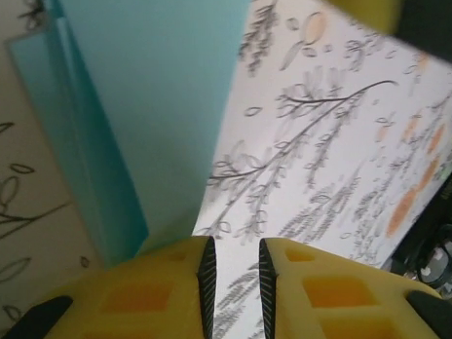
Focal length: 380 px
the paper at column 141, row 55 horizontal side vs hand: left
